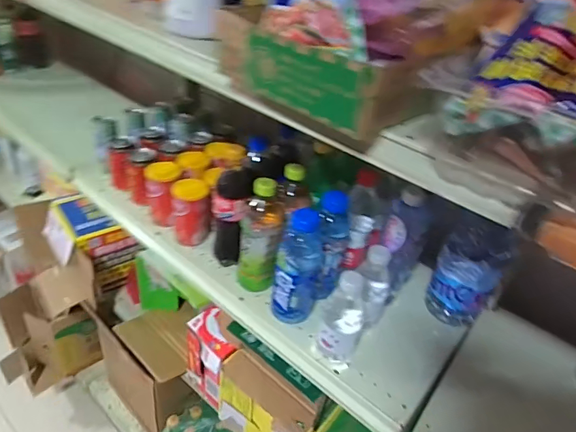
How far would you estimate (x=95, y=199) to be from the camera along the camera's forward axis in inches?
37.86

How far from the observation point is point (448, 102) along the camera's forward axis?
1.196 ft

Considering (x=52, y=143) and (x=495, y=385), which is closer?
(x=495, y=385)

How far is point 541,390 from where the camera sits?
0.630 meters

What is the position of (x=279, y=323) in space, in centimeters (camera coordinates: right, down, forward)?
(-1.5, 18.0, 70.9)

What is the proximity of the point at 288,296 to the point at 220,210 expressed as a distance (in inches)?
7.55

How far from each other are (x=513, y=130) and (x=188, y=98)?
907 millimetres

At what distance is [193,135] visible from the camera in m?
0.988

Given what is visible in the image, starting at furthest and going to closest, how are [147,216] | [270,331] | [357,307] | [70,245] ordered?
[70,245] > [147,216] > [270,331] > [357,307]

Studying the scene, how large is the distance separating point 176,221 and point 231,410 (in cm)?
39.7

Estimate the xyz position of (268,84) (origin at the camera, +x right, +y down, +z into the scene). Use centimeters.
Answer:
(-2.1, -13.7, 44.0)

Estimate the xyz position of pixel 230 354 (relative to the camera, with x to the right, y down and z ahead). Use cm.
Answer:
(-11.4, 27.4, 83.4)

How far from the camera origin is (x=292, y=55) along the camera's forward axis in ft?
1.270

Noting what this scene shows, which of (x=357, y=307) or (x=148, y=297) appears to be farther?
(x=148, y=297)

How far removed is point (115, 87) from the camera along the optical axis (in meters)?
1.596

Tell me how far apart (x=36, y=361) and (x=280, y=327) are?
1091mm

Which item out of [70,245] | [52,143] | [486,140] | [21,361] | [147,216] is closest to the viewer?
[486,140]

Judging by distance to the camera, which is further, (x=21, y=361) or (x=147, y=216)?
(x=21, y=361)

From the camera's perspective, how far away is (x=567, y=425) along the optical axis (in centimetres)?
59.3

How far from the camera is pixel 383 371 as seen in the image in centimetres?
64.7

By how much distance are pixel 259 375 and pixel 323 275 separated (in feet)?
0.786

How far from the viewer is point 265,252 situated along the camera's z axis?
0.707 m

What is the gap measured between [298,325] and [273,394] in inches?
6.44
